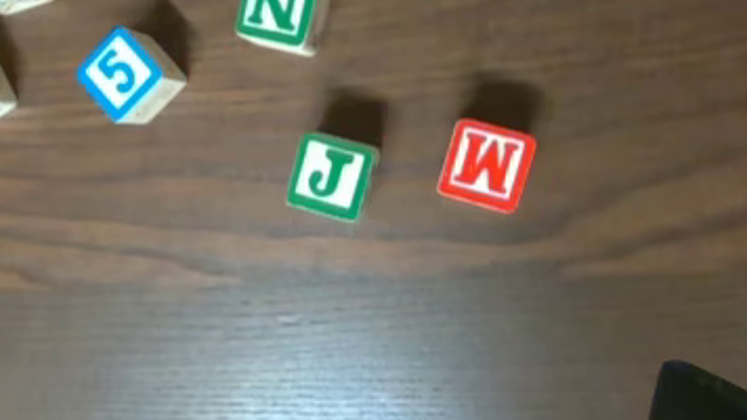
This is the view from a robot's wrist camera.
how wide would u say the green picture cube at (336, 162) is
(Unit: m)
Answer:
0.030 m
